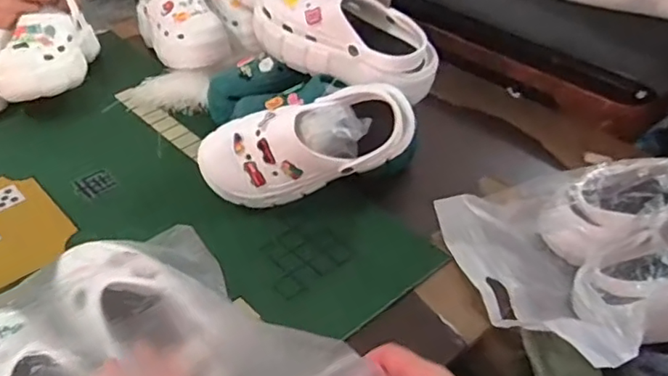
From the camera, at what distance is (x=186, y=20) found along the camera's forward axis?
3.437 ft

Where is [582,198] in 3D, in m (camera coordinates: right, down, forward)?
(0.283, 0.016, 0.695)

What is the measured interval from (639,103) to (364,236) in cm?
49.5

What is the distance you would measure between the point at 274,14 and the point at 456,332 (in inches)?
19.58

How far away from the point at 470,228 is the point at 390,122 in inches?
6.97

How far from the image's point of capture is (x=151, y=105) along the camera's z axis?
98.3 centimetres

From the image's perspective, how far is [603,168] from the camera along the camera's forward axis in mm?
732

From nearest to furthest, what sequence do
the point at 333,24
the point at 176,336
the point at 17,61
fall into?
the point at 176,336 → the point at 333,24 → the point at 17,61

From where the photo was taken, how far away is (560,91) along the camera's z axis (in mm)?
1018

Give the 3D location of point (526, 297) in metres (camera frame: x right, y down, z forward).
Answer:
(0.224, 0.131, 0.687)

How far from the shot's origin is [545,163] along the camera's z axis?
89.8cm

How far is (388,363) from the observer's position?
48.6 centimetres

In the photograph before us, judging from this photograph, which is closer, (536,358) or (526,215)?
(536,358)

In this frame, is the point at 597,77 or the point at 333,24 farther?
the point at 597,77

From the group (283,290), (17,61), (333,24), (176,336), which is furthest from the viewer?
(17,61)

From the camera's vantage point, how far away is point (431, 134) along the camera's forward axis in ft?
3.450

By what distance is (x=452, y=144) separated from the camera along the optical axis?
3.394ft

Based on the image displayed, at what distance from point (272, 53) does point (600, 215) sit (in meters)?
0.495

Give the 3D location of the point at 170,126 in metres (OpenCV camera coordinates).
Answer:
(-0.278, -0.101, 0.943)

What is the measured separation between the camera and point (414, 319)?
2.196ft

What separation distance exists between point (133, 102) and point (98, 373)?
2.155 feet

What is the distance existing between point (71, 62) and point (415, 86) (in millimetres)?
592

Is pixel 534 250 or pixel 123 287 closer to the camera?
pixel 123 287
